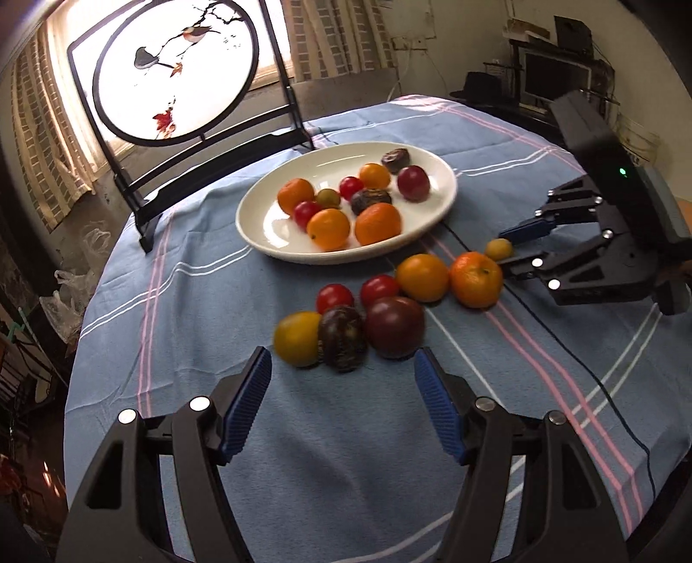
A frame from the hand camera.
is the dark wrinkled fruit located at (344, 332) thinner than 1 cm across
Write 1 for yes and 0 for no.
0
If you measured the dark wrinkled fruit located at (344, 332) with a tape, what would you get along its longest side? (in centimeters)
It's about 4.4 cm long.
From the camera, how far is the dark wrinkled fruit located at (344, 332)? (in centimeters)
Its depth is about 16.0 cm.
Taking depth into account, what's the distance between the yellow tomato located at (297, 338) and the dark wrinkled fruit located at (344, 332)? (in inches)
1.2 in
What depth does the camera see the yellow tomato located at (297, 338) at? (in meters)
Around 0.166 m.
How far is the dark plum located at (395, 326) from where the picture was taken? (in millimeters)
157 mm, roughly.
